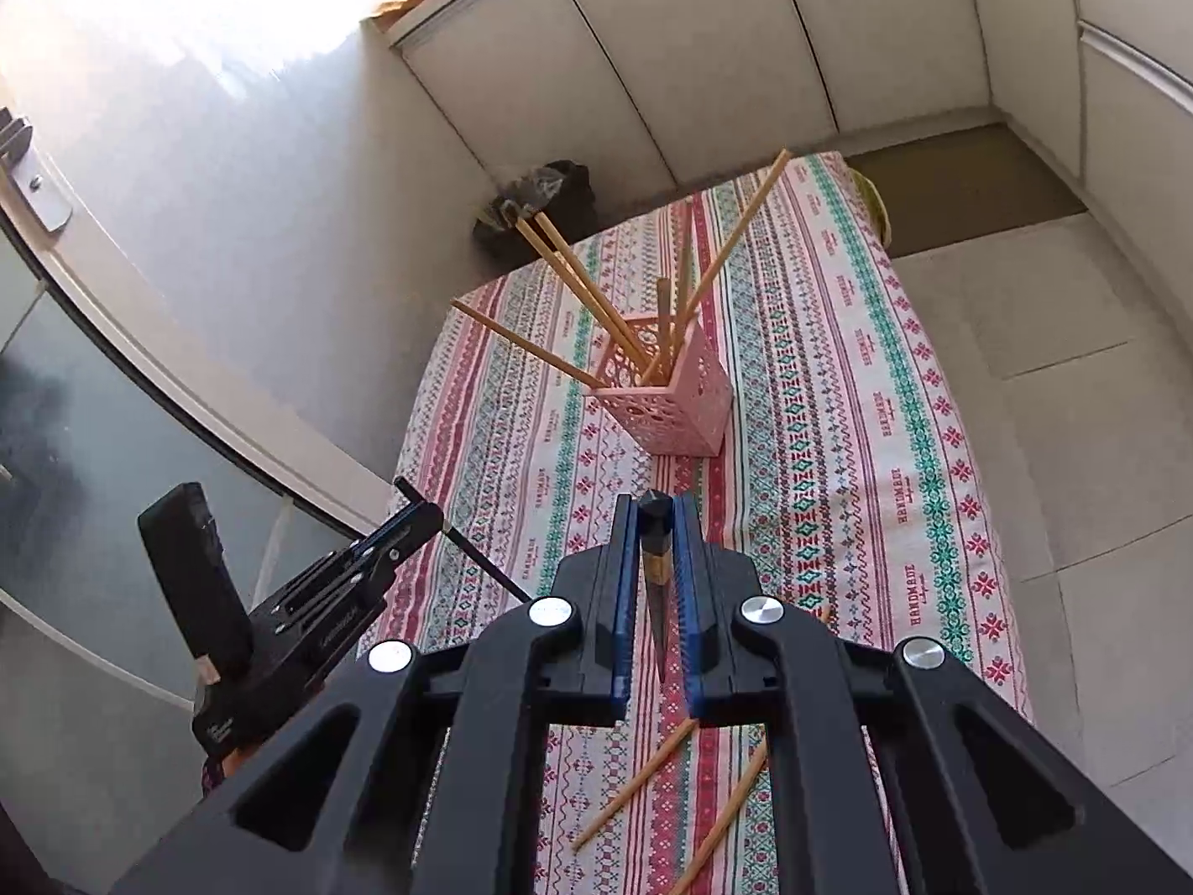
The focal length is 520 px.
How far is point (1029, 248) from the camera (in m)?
0.724
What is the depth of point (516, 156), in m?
1.092
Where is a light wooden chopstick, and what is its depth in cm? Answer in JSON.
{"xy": [681, 734], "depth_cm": 28.1}
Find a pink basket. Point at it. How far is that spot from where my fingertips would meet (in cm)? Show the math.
Where the fingertips would meet: pixel (660, 528), depth ≈ 12.9 cm
Pink basket: pixel (676, 419), depth ≈ 37.5 cm
Forward = object depth - fingertip depth = 37.5 - 12.9 = 24.6 cm
Right of the fingertips ≈ 1.4 cm
Down from the fingertips ≈ -1.2 cm
Distance = √(forward² + right² + down²) = √(24.6² + 1.4² + (-1.2)²) = 24.7 cm
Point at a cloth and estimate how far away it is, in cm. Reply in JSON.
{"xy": [844, 476], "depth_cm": 34.4}
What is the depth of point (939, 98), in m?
0.906
